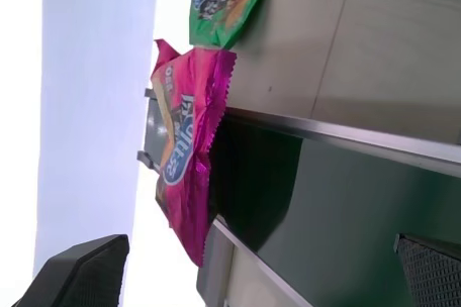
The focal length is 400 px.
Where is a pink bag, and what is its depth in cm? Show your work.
Location: (190, 81)
Endpoints: (169, 221), (196, 47)
Size in pixels = √((196 - 169)² + (221 - 47)²) = 176 px
Actual size ≈ 12.8 cm
Depth = focal length · actual size / size in pixels = 400 · 12.8 / 176 = 29.1 cm
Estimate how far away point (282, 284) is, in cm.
22.3
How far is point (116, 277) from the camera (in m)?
0.093
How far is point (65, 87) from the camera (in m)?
0.803
